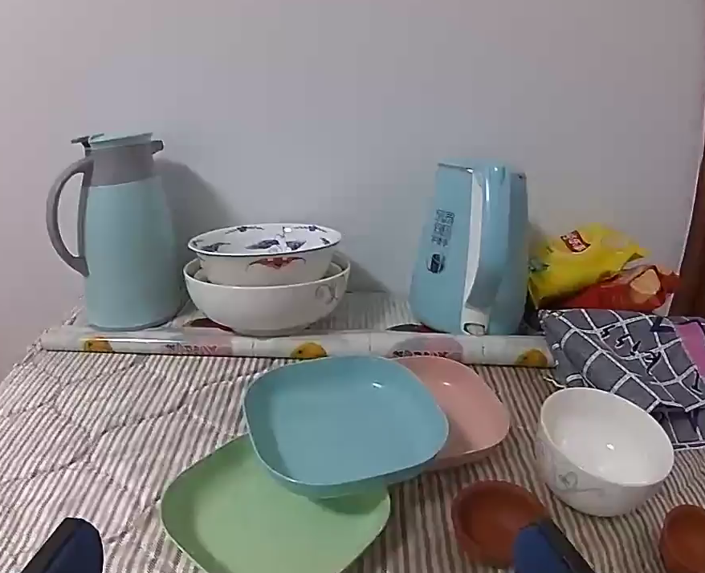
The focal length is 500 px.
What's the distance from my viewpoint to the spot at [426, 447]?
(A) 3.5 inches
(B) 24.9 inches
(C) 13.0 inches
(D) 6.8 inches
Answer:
C
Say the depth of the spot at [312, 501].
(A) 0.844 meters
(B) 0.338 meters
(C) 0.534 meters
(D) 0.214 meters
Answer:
B
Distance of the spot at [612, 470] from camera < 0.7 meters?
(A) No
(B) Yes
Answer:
B
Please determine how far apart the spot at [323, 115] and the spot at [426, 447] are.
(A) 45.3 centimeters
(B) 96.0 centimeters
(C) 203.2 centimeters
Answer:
A
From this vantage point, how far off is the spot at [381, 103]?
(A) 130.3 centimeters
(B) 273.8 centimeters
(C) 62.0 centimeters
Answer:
C
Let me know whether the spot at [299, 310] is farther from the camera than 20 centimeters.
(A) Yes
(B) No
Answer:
A
